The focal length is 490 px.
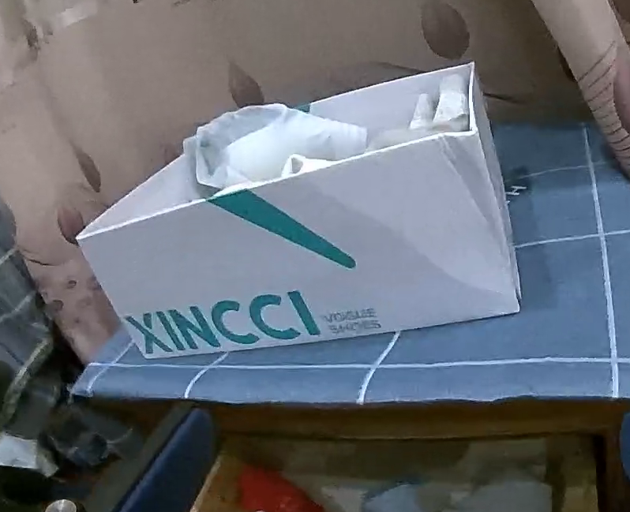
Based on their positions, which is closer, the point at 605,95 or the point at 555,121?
the point at 605,95

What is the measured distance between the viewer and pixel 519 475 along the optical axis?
360 mm

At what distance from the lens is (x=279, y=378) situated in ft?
0.937

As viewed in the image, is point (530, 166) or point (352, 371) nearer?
point (352, 371)

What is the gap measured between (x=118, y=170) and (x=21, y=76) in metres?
0.276

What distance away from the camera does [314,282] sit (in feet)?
0.940

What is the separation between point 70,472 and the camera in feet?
3.423

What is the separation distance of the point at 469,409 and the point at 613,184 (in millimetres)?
245

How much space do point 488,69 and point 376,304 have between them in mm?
365

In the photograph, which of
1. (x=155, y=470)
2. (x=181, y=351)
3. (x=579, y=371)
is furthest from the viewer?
(x=181, y=351)

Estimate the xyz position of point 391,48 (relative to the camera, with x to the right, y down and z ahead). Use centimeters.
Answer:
(8.1, -24.5, 53.2)

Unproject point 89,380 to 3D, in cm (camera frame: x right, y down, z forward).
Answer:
(-20.1, 10.4, 38.3)

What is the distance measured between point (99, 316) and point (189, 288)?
0.625m

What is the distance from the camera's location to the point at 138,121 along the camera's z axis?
692mm

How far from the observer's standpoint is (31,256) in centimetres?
83.2

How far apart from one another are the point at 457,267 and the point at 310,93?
0.434 m

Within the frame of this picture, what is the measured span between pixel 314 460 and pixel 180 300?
0.918 feet

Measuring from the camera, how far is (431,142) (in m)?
0.227

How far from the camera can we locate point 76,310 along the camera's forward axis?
85.5 cm

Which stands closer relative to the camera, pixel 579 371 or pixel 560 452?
pixel 579 371

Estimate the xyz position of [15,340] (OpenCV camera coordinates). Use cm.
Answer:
(-66.6, 17.3, 90.7)

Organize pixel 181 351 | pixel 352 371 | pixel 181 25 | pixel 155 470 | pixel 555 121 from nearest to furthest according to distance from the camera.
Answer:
pixel 155 470, pixel 352 371, pixel 181 351, pixel 555 121, pixel 181 25

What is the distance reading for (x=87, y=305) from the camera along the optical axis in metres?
0.848
